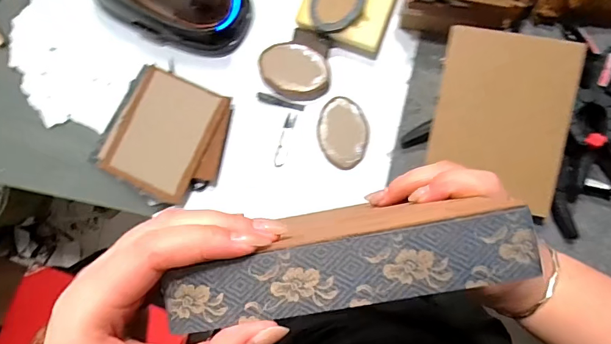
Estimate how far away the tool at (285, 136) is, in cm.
75.3
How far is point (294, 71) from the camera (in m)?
0.743
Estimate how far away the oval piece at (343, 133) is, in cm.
75.6
